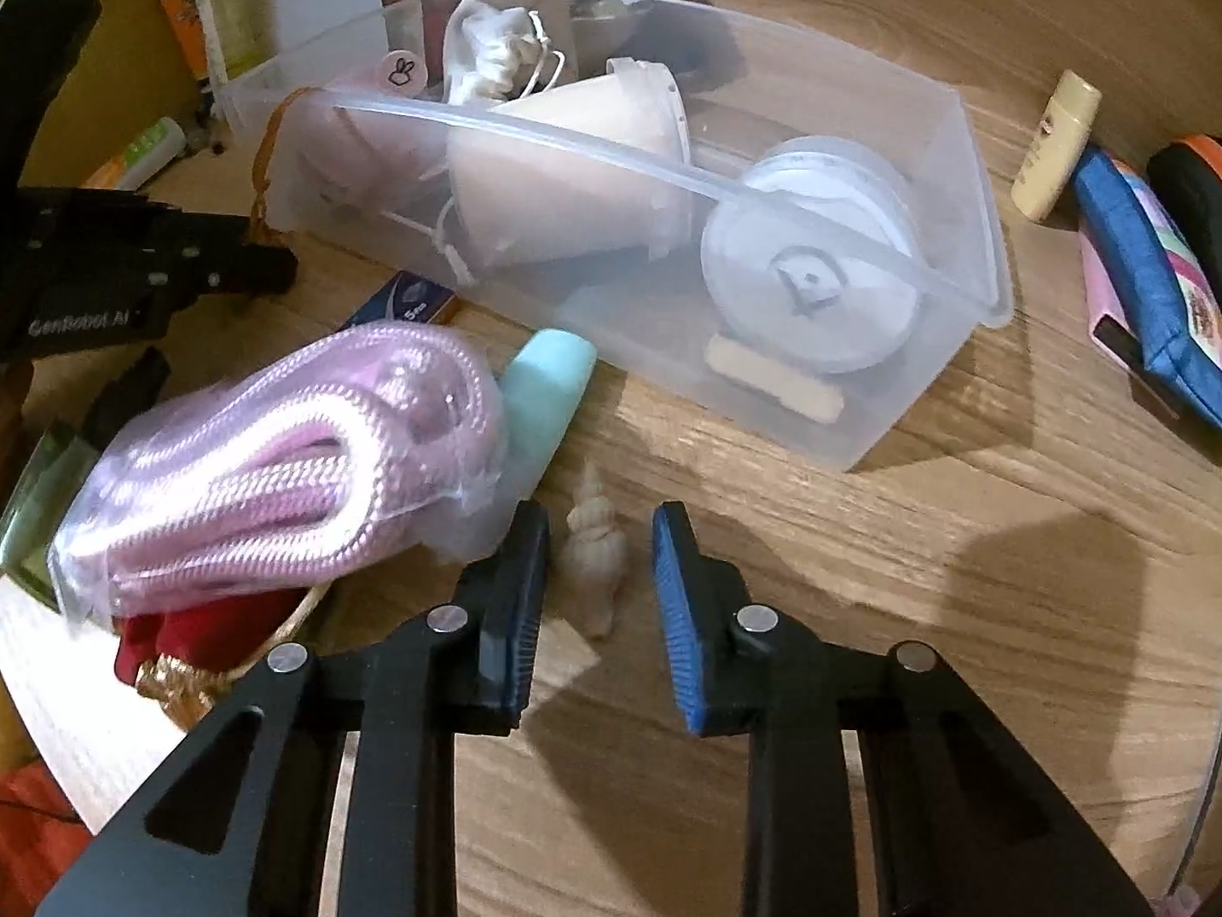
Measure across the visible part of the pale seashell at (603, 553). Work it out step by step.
Actual size ≈ 1.7 cm
Endpoints: (562, 543), (630, 560)
Size in pixels = √((630 − 562)² + (560 − 543)²) = 70 px
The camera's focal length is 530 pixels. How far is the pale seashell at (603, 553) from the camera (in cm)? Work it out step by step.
Depth = focal length × actual size ÷ size in pixels = 530 × 1.7 ÷ 70 = 12.9 cm
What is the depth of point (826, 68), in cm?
18.3
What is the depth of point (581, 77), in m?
0.248
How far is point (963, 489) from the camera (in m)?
0.135
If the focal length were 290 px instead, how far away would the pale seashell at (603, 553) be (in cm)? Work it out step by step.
Depth = focal length × actual size ÷ size in pixels = 290 × 1.7 ÷ 70 = 7.0 cm
